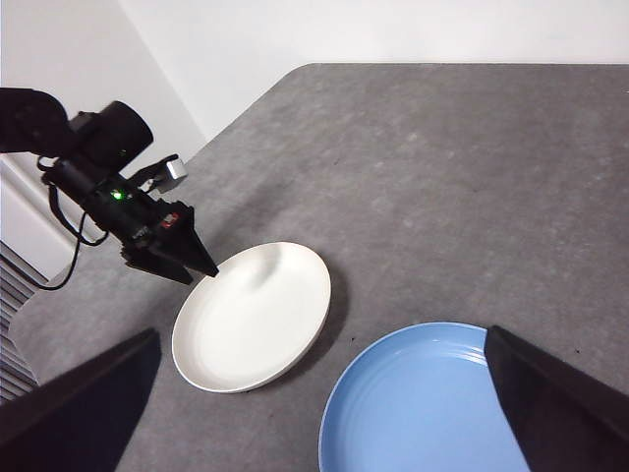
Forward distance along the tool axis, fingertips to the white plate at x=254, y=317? approximately 349 mm
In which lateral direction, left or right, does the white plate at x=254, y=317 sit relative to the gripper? left
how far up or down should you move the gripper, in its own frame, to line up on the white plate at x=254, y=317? 209 mm down
